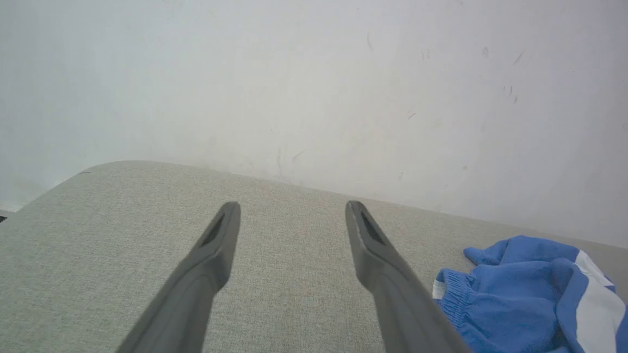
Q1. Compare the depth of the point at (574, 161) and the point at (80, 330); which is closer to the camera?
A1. The point at (80, 330)

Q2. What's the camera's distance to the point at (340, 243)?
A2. 0.313 m

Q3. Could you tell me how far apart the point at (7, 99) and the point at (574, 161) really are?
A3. 1.235 m

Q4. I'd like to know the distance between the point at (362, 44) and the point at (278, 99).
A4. 0.179 m

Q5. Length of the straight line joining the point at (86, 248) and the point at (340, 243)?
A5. 0.265 m

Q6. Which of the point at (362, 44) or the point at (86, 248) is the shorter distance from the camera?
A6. The point at (86, 248)

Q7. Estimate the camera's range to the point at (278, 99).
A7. 0.522 m

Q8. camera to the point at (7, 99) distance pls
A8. 0.527 m

